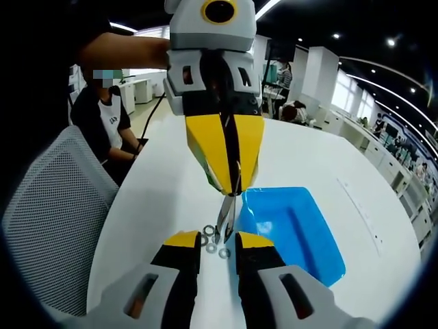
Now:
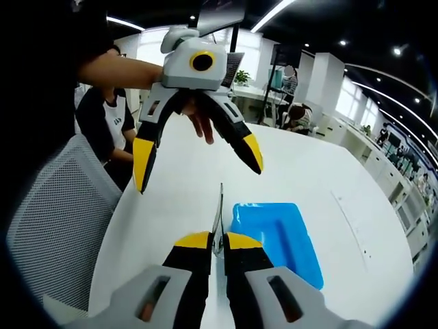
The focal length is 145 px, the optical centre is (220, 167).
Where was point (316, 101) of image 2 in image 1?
[312, 95]
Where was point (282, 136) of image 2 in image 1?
[283, 127]
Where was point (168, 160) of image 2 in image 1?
[167, 152]
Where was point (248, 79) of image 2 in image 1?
hidden
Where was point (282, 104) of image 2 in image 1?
[278, 99]
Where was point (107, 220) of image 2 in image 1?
[103, 217]
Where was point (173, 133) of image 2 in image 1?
[171, 127]
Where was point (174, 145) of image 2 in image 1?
[173, 138]
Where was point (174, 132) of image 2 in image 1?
[171, 126]
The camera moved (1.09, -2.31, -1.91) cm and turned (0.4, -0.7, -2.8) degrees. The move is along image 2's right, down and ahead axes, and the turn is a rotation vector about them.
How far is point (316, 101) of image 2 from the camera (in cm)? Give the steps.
Match in image 1: (312, 95)
Lens distortion: too large to triangulate
Estimated depth: about 295.3 cm
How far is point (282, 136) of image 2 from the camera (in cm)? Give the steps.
Match in image 1: (283, 127)
Lens distortion: too large to triangulate
Estimated depth: about 63.6 cm
